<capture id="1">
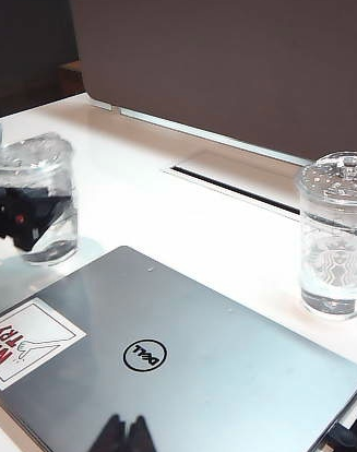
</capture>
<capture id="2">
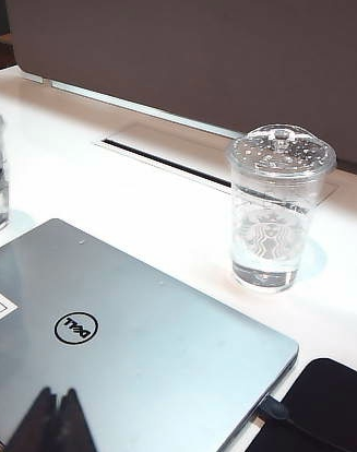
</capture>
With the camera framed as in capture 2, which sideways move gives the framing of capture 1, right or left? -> Left
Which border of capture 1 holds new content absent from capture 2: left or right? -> Left
